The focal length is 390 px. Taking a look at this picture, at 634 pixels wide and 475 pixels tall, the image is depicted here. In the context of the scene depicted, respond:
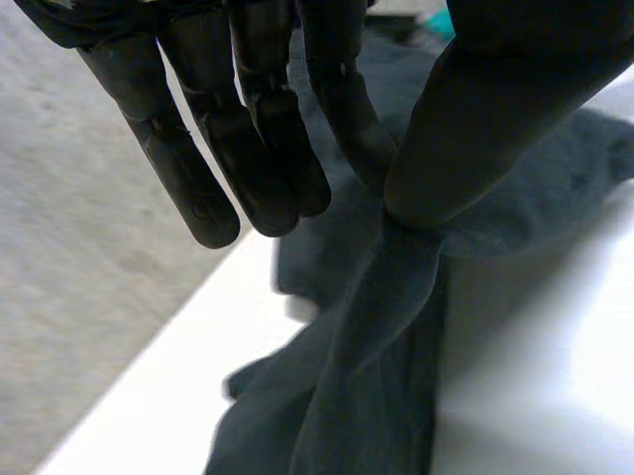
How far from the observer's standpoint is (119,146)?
61.4cm

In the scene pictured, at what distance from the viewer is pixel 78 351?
0.562 m

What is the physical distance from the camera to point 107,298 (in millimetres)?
589

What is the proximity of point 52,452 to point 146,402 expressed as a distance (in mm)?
206

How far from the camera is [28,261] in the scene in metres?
0.533

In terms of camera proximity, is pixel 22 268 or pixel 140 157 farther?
pixel 140 157

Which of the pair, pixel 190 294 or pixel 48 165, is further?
pixel 190 294

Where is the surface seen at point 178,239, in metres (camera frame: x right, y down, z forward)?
(-0.237, -0.002, 0.661)

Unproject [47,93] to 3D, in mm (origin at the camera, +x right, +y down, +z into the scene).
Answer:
(-394, -215, 560)

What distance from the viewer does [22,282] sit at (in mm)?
528

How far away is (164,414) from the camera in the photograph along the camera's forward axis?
15.97 inches

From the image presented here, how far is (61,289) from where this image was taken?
555mm

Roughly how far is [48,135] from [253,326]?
0.424 metres

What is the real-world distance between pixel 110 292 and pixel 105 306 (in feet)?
0.071

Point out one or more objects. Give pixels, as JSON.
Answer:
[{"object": "cloth", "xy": [367, 328]}]

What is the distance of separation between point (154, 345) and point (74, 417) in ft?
0.457

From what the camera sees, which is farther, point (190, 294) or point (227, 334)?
point (190, 294)

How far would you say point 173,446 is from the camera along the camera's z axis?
35.0 centimetres
